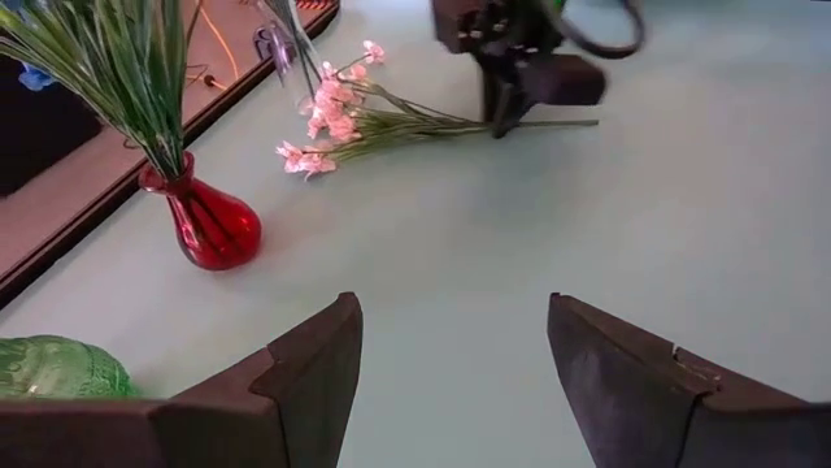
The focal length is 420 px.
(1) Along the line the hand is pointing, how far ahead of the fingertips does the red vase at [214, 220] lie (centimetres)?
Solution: 23.3 cm
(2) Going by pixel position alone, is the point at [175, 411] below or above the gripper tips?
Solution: below
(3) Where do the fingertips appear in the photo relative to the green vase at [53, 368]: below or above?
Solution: above
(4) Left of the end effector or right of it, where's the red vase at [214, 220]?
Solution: left
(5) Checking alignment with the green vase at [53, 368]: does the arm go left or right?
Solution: left
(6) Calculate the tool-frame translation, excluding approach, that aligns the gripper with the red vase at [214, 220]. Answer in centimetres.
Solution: 18.0 cm left and 4.9 cm down
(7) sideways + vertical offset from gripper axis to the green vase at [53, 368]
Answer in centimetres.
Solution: 23.1 cm left and 10.5 cm down
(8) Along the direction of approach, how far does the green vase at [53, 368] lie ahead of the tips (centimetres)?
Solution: 11.2 cm
